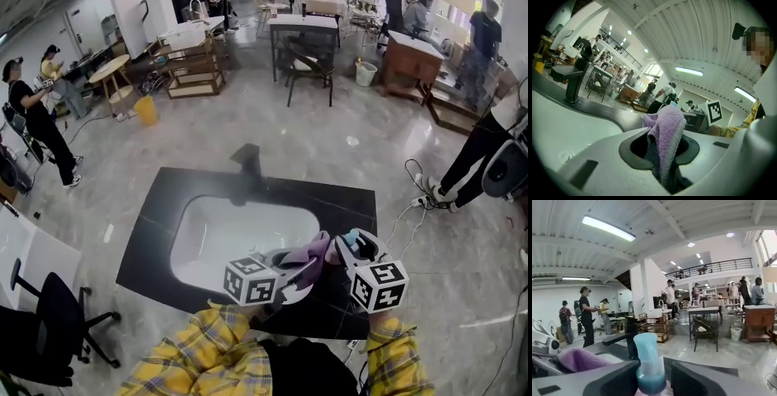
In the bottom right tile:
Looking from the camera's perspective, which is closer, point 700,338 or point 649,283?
point 700,338

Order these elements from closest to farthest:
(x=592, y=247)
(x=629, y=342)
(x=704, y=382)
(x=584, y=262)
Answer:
(x=704, y=382) → (x=629, y=342) → (x=592, y=247) → (x=584, y=262)

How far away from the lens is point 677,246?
8.934 feet

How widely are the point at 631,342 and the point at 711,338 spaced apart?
2.310 m

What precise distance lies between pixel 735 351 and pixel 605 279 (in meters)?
5.750

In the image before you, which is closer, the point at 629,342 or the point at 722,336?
the point at 629,342

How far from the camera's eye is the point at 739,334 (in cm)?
153.5

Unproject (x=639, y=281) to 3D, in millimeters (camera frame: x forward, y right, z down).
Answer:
(4170, -640, -722)

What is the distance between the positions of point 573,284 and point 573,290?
1.006ft

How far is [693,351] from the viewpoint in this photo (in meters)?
1.526

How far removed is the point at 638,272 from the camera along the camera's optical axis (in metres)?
4.182

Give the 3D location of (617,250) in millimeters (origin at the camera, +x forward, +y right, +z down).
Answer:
(2936, -1201, -1570)

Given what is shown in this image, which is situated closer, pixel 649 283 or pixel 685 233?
pixel 685 233

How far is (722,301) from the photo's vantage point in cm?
219.5

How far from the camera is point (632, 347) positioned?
35.8 centimetres

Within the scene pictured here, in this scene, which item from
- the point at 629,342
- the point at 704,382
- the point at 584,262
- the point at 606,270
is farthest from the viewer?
the point at 606,270

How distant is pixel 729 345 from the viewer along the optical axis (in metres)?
1.482

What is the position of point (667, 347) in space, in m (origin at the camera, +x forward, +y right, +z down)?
(1.860, 0.299, 1.085)

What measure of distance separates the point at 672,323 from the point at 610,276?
147.04 inches

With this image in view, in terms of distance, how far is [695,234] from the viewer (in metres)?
2.269

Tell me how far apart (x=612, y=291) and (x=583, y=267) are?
2098 mm

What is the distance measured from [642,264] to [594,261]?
187.3 centimetres

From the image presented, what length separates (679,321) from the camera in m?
2.915
